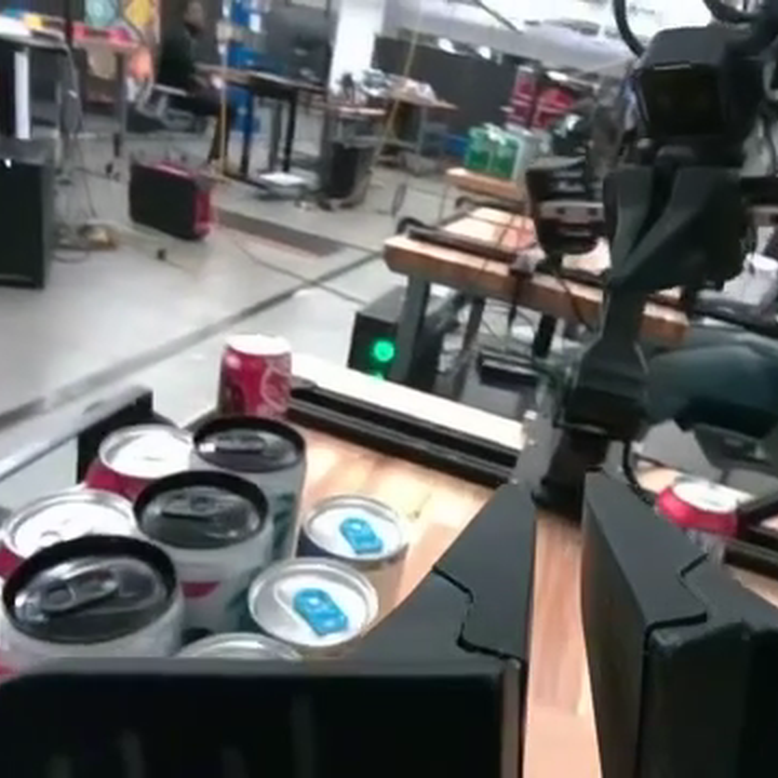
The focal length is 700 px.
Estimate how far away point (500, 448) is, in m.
0.816
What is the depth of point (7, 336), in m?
2.779
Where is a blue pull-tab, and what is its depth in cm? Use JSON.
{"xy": [314, 604], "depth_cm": 28.2}
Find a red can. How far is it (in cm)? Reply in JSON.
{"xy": [256, 366], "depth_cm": 64.1}
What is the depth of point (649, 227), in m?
0.356
